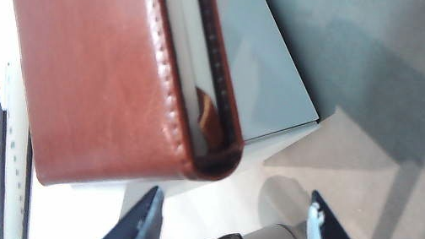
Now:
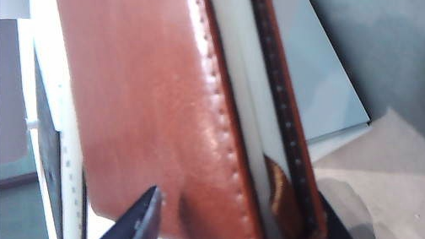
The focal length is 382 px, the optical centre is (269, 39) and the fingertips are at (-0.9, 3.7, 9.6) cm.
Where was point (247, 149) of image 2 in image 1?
[181, 79]
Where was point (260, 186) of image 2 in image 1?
[190, 106]
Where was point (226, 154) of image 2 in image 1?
[163, 82]
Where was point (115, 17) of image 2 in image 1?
out of view
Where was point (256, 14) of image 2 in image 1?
out of view
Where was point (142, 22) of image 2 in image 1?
out of view
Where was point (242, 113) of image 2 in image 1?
[179, 52]
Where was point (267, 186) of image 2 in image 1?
[197, 108]
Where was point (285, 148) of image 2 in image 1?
[214, 83]
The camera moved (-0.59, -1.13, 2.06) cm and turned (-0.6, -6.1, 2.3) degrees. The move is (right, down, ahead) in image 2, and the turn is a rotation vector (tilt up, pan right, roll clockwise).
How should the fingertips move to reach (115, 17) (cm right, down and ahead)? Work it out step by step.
Match in image 1: out of view, so can't triangulate
Depth by eye ≈ 14.8 cm
Right of the camera = (x - centre x) · depth / focal length = (115 - 269) · 14.8 / 382 = -6.0 cm
Down from the camera = (y - centre y) · depth / focal length = (17 - 39) · 14.8 / 382 = -0.9 cm
Offset = (right, down, depth) - fingertips = (-6.0, -0.9, 14.8) - (-0.9, 3.7, 9.6) = (-5.1, -4.6, 5.2) cm
Between the fingers? no
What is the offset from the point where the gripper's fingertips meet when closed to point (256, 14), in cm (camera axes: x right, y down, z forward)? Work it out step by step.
Match in image 1: out of view, so can't triangulate
Depth by eye ≈ 9.4 cm
Right of the camera = (x - centre x) · depth / focal length = (256 - 269) · 9.4 / 382 = -0.3 cm
Down from the camera = (y - centre y) · depth / focal length = (14 - 39) · 9.4 / 382 = -0.6 cm
Offset = (right, down, depth) - fingertips = (-0.3, -0.6, 9.4) - (-0.9, 3.7, 9.6) = (0.6, -4.3, -0.2) cm
Between the fingers? no
